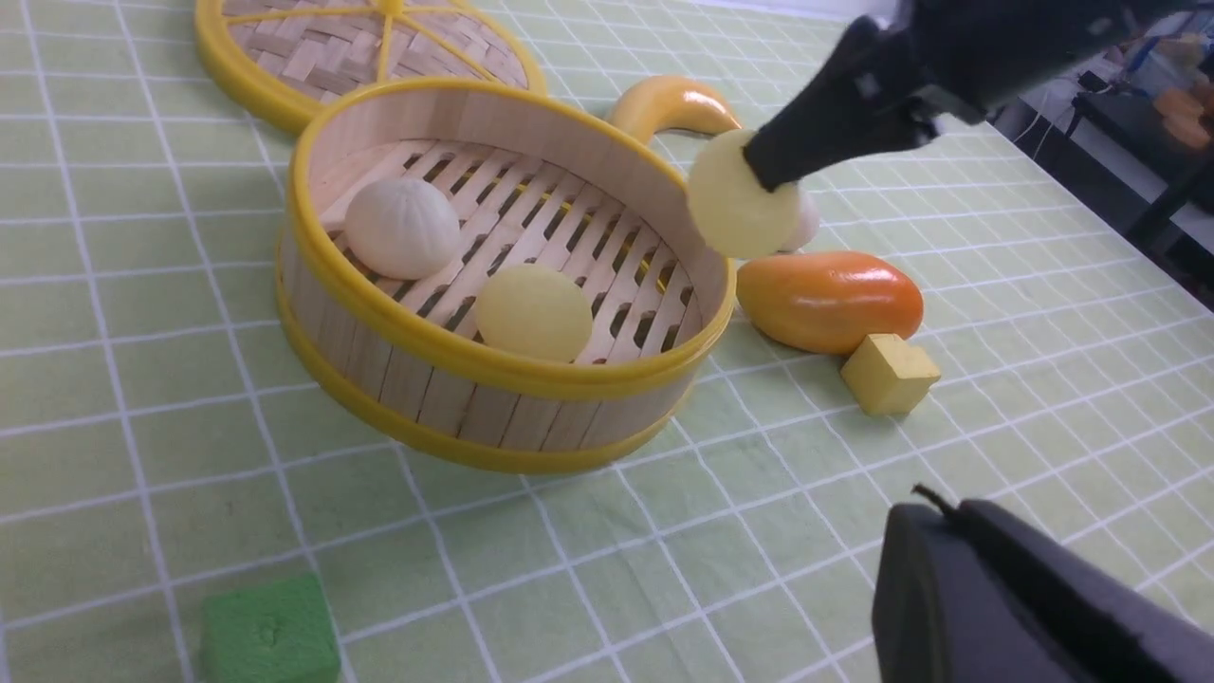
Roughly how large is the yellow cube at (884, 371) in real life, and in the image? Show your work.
Physical size: about 5.1 cm
Edges: (859, 346), (917, 403)
Apparent size = sqrt((917 - 859)^2 + (403 - 346)^2) = 81 px
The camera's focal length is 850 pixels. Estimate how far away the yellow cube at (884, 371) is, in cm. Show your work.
Depth = focal length * physical size / apparent size = 850 * 5.1 / 81 = 53.5 cm
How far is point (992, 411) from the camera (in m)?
0.575
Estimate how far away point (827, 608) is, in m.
0.398
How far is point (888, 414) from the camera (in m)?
0.524
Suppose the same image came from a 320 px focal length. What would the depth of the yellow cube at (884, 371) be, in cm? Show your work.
Depth = focal length * physical size / apparent size = 320 * 5.1 / 81 = 20.1 cm
